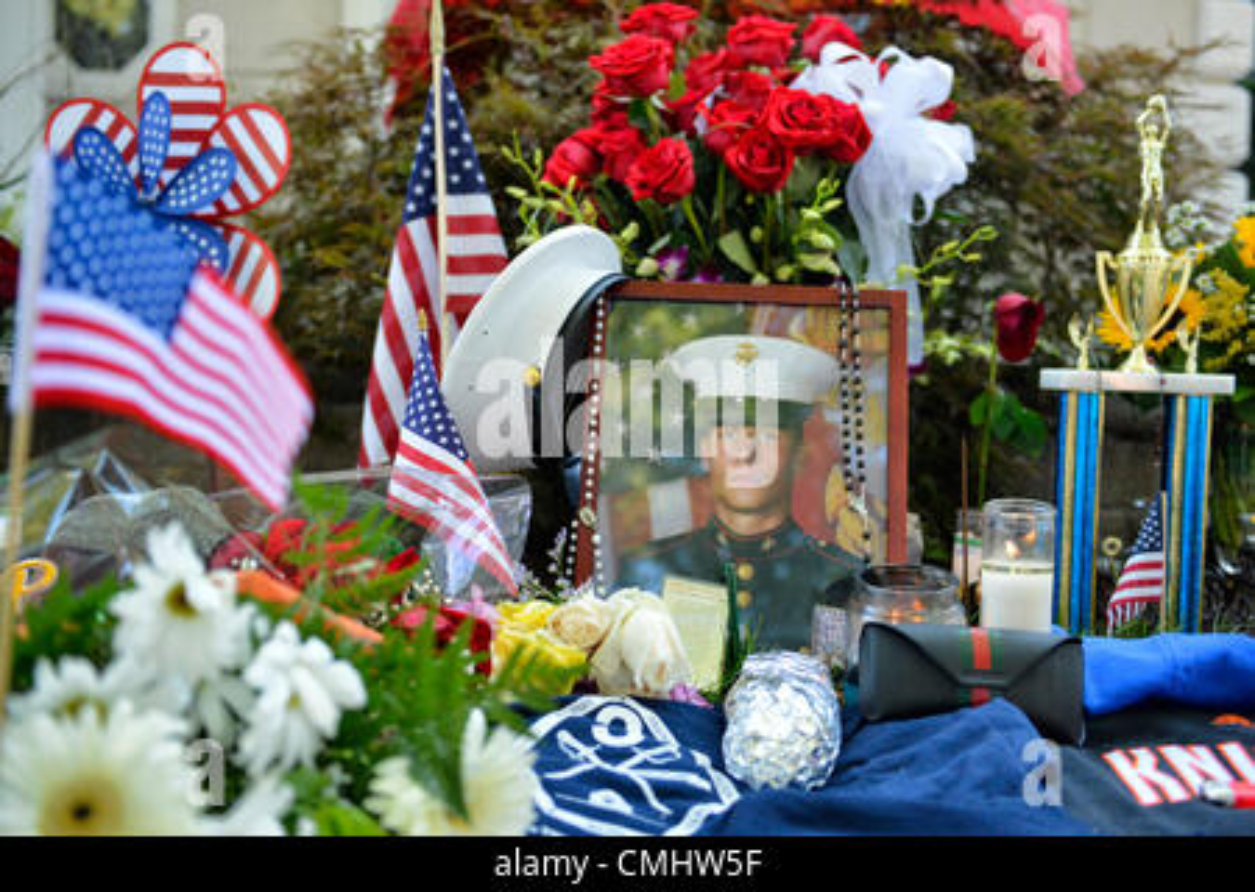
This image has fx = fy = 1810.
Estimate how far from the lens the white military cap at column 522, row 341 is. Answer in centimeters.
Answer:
164.7
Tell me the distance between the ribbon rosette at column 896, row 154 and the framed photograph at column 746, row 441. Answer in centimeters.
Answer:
32.2
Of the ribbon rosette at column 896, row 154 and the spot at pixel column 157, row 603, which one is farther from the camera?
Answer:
ribbon rosette at column 896, row 154
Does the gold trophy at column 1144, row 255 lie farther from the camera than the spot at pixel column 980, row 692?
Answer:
Yep
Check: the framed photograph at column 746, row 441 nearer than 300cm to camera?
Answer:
Yep
